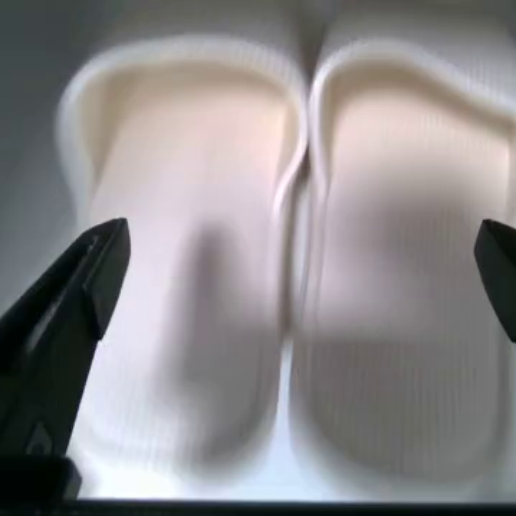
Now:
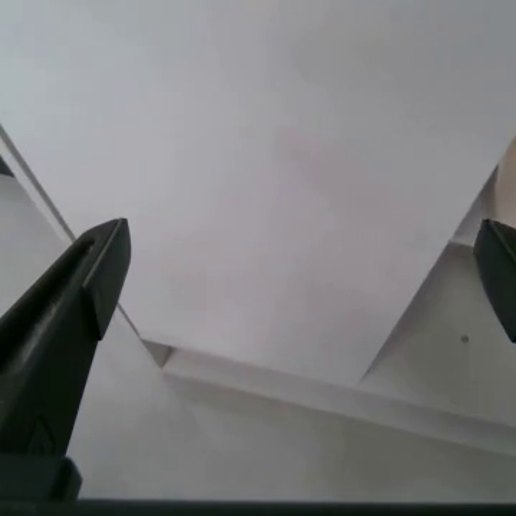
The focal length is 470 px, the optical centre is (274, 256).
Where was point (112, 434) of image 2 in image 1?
out of view
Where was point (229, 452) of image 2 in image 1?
out of view
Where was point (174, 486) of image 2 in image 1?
out of view
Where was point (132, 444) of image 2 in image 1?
out of view
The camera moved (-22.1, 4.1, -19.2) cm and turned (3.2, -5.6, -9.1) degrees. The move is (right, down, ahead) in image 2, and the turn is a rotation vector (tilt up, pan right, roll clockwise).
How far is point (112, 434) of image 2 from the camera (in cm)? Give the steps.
Match in image 1: out of view, so can't triangulate
Estimated depth ≈ 58.9 cm
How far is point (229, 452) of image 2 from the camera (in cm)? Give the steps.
Match in image 1: out of view, so can't triangulate
Estimated depth ≈ 57.4 cm
